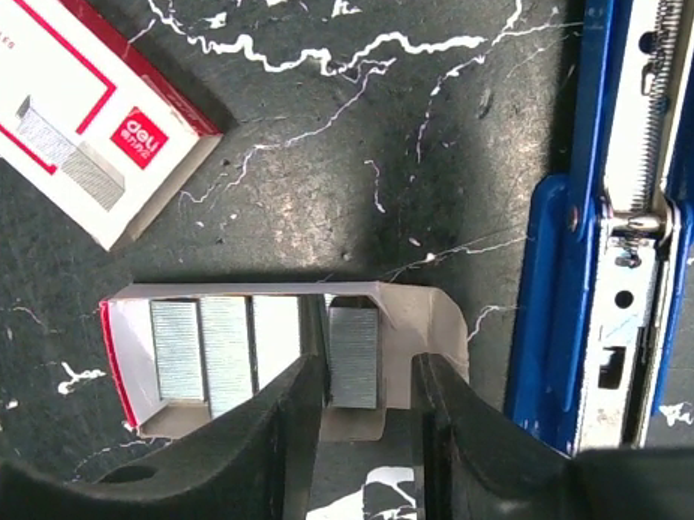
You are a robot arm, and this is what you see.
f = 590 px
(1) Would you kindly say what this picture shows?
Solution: A black gripper is positioned over an open box of staples on a dark marbled surface, next to a blue stapler.
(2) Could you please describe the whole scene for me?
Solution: The view looks down on a dark surface with white, vein-like markings. An open box holding strips of staples lies near the black gripper fingers, with a red and white box at the upper left. A blue stapler with its metal inner parts and a spring exposed is on the right.
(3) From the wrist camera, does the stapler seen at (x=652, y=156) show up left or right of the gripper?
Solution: right
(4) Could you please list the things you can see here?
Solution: There is a blue stapler, an open box of staples, a red and white deli box, a dark marbled surface and black gripper fingers.
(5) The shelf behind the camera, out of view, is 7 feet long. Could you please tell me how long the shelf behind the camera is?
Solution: 7 feet
